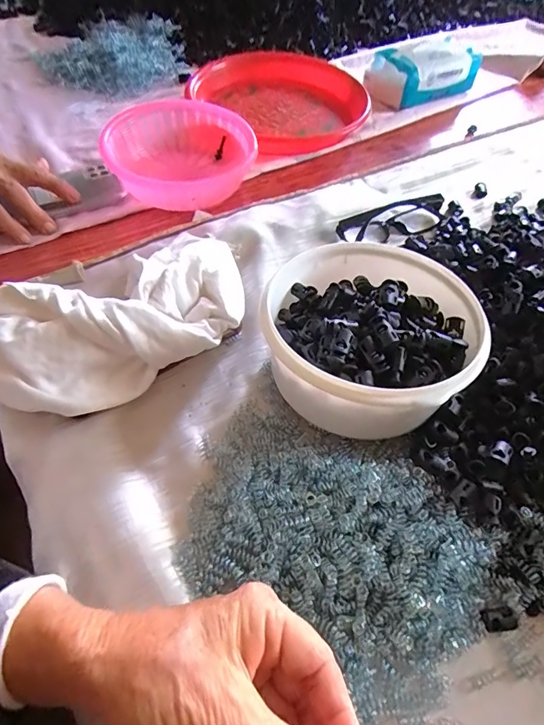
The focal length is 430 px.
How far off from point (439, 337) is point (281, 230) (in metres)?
0.221

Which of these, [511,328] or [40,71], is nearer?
[511,328]

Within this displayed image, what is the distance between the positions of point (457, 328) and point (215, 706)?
284 mm

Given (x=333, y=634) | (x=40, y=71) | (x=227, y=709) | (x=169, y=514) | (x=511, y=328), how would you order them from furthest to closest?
(x=40, y=71), (x=511, y=328), (x=169, y=514), (x=333, y=634), (x=227, y=709)

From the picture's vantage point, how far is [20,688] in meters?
0.199

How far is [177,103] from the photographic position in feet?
1.925

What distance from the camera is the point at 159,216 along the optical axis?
0.501 metres

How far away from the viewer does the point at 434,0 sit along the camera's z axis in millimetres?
893

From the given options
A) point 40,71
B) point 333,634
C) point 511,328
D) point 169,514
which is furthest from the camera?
point 40,71

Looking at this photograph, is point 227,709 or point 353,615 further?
point 353,615

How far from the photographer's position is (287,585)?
0.893ft

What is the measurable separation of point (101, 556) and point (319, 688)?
0.532ft

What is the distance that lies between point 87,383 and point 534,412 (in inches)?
12.93

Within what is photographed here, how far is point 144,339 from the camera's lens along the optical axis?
0.334m

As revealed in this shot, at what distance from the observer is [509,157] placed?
1.941 feet

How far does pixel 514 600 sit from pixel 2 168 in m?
0.596

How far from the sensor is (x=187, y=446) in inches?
13.18

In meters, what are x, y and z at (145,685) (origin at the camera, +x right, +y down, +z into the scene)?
(-0.051, 0.131, 0.175)

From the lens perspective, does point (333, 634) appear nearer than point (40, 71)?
Yes

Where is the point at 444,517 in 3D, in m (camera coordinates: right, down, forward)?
(0.111, 0.100, 0.278)

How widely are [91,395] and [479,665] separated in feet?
1.043

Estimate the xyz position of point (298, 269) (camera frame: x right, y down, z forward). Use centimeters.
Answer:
(2.2, -7.7, 35.8)

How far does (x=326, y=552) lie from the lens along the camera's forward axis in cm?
27.5
